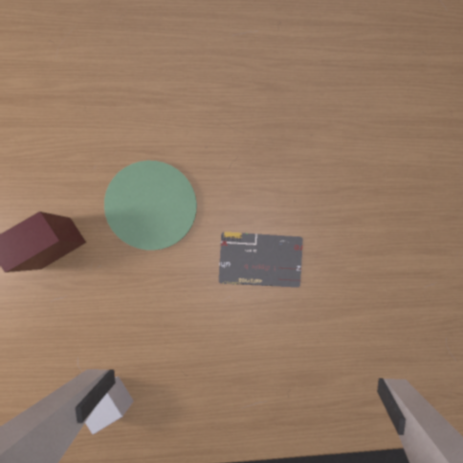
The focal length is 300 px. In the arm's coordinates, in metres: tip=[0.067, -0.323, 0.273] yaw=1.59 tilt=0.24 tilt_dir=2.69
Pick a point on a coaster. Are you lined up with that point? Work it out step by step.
Coaster: at (150, 205)
Going straight down, the gripper lands at: (243, 296)
Error right in the picture: about -0.095 m
Error up in the picture: about 0.093 m
Picture right, in the arm's axes = (cos(yaw), sin(yaw)) = (cos(1.59), sin(1.59)) = (-0.019, 1.000)
Picture up, in the arm's axes = (-sin(yaw), cos(yaw)) = (-1.000, -0.019)
Move = error right * picture right + error up * picture up = -0.095 * (-0.019, 1.000) + 0.093 * (-1.000, -0.019) = (-0.091, -0.097) m
Goal = tip + move = (0.067, -0.323) + (-0.091, -0.097) = (-0.024, -0.420) m
Distance to move = sqrt((-0.091)^2 + (-0.097)^2) = 0.133 m
Lined up (within 0.02 m)? 0.133 >= 0.02, so no
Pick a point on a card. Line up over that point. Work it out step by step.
Card: at (260, 259)
Going straight down, the gripper lands at: (243, 296)
Error right in the picture: about 0.017 m
Error up in the picture: about 0.040 m
Picture right, in the arm's axes = (cos(yaw), sin(yaw)) = (cos(1.59), sin(1.59)) = (-0.019, 1.000)
Picture up, in the arm's axes = (-sin(yaw), cos(yaw)) = (-1.000, -0.019)
Move = error right * picture right + error up * picture up = 0.017 * (-0.019, 1.000) + 0.040 * (-1.000, -0.019) = (-0.040, 0.016) m
Goal = tip + move = (0.067, -0.323) + (-0.040, 0.016) = (0.027, -0.307) m
Distance to move = sqrt((-0.040)^2 + 0.016^2) = 0.043 m
Lined up already (within 0.02 m)? 0.043 >= 0.02, so no
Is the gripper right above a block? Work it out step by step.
Block: at (110, 407)
Going straight down, the gripper lands at: (243, 296)
Error right in the picture: about -0.119 m
Error up in the picture: about -0.098 m
Picture right, in the arm's axes = (cos(yaw), sin(yaw)) = (cos(1.59), sin(1.59)) = (-0.019, 1.000)
Picture up, in the arm's axes = (-sin(yaw), cos(yaw)) = (-1.000, -0.019)
Move = error right * picture right + error up * picture up = -0.119 * (-0.019, 1.000) + (-0.098) * (-1.000, -0.019) = (0.100, -0.117) m
Goal = tip + move = (0.067, -0.323) + (0.100, -0.117) = (0.167, -0.440) m
Distance to move = sqrt(0.100^2 + (-0.117)^2) = 0.154 m
Lined up (within 0.02 m)? 0.154 >= 0.02, so no
